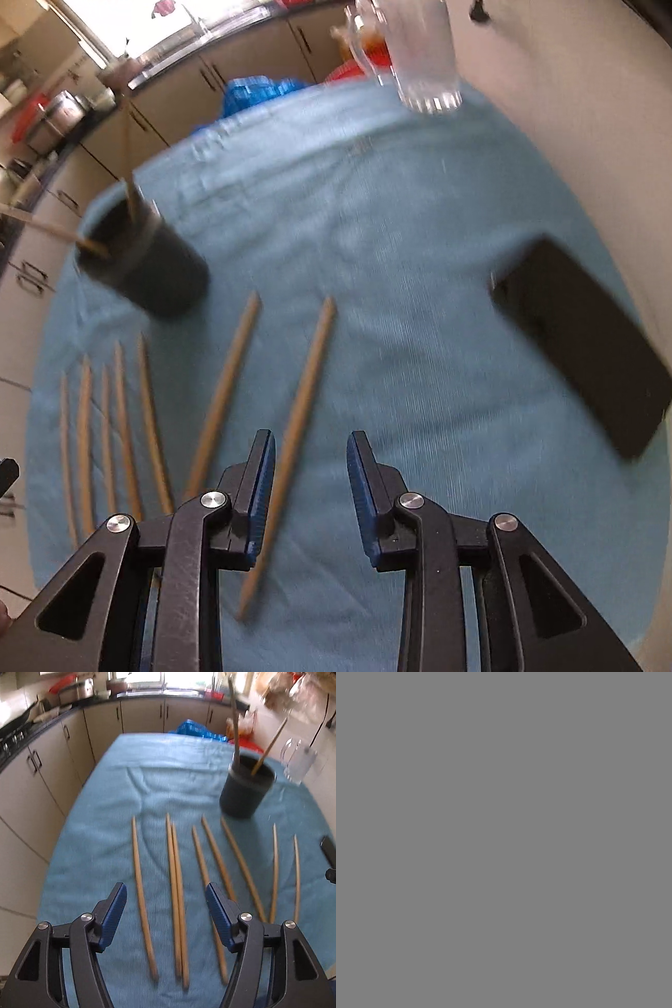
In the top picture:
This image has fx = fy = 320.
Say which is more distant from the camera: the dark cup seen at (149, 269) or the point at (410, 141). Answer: the point at (410, 141)
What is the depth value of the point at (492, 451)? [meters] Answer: 0.159 m
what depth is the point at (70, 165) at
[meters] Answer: 0.889 m
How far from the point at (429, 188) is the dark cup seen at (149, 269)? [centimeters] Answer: 23.5 cm
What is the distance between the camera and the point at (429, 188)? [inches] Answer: 9.6 in
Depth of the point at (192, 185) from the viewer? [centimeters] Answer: 34.5 cm
